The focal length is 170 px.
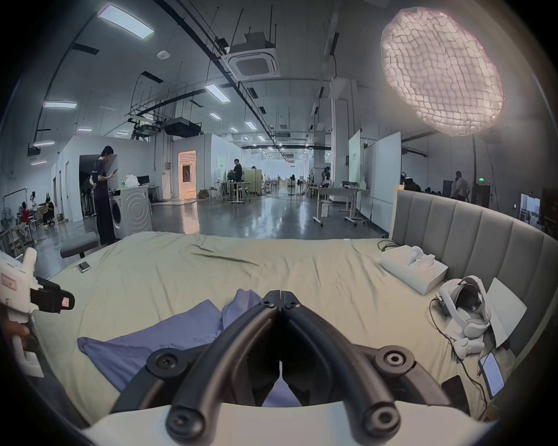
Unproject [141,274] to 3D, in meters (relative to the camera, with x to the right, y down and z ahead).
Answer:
(-0.592, 0.220, 0.531)

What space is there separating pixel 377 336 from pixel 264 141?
8037 mm

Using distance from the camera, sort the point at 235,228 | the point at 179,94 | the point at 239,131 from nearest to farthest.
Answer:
the point at 235,228, the point at 179,94, the point at 239,131

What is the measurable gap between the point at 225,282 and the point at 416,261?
76.0 centimetres

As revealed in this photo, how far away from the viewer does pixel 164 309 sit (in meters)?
0.384

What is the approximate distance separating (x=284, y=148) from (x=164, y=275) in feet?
23.345

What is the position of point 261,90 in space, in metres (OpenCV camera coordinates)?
(-0.709, -5.438, 5.358)

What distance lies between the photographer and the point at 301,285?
0.565 metres

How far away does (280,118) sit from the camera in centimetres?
687.4

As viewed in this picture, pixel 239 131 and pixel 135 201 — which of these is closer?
pixel 135 201

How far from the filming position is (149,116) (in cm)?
448.0

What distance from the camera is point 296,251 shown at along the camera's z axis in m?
0.848

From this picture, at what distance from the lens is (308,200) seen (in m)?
6.147

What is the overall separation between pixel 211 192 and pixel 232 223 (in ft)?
12.323

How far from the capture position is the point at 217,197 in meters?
6.350

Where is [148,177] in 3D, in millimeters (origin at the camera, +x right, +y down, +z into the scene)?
(-5734, -2008, 5682)

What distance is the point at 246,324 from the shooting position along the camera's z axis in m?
0.070

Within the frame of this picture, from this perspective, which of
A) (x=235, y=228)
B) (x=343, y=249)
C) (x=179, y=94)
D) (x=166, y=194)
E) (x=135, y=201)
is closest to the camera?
(x=343, y=249)

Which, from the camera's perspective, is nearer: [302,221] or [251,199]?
[302,221]

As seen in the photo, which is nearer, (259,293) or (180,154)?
(259,293)

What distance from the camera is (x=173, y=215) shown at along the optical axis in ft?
13.166

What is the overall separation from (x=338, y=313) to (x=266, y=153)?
23.924 feet

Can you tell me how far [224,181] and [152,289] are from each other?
6.166 meters
